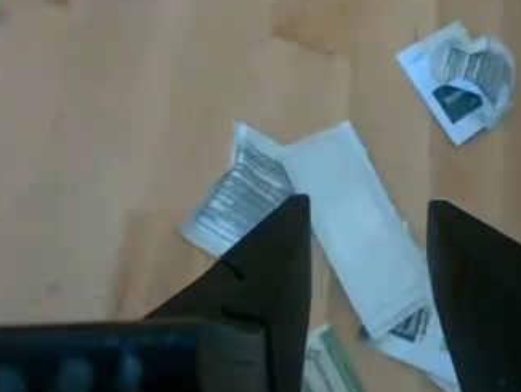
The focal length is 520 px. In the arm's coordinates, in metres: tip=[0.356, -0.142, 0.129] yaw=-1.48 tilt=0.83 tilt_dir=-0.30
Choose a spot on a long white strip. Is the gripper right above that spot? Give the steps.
Long white strip: pixel (355, 222)
Going straight down, the gripper lands at: (242, 281)
Error right in the picture ~ 0.048 m
Error up in the picture ~ 0.028 m
Picture right, in the arm's axes = (cos(yaw), sin(yaw)) = (cos(-1.48), sin(-1.48)) = (0.091, -0.996)
Picture up, in the arm's axes = (-sin(yaw), cos(yaw)) = (0.996, 0.091)
Move = error right * picture right + error up * picture up = 0.048 * (0.091, -0.996) + 0.028 * (0.996, 0.091) = (0.032, -0.045) m
New position = tip + move = (0.356, -0.142) + (0.032, -0.045) = (0.388, -0.187) m
Length of the move = sqrt(0.032**2 + (-0.045)**2) = 0.055 m
Lined up (within 0.02 m)? 0.055 >= 0.02, so no
